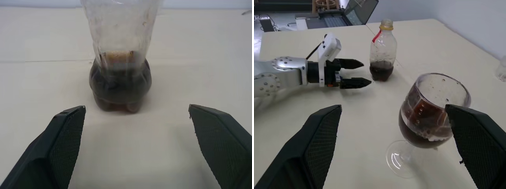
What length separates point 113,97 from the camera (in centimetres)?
11.3

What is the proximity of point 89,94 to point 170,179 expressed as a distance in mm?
95

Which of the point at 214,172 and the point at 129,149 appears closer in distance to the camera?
the point at 214,172

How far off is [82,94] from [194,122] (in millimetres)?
96

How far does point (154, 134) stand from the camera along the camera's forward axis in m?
0.12

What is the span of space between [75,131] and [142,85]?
0.193ft

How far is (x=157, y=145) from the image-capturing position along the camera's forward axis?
110mm

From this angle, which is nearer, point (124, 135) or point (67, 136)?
point (67, 136)

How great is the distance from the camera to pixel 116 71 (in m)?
0.11

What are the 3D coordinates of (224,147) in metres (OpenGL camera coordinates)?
(0.043, -0.023, -0.068)

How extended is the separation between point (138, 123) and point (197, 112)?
0.05m

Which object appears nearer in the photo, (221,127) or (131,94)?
(221,127)

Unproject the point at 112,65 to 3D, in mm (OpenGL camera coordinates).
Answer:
(-11, 20, -105)

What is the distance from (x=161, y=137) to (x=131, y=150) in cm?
2.5

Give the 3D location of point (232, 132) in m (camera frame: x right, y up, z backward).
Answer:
(0.044, -0.016, -0.063)

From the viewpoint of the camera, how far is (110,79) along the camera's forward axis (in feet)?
0.36

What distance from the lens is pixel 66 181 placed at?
70mm

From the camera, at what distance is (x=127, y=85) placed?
0.366ft

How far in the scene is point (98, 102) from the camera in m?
0.12

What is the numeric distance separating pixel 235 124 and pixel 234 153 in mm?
12

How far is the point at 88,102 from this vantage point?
137 mm
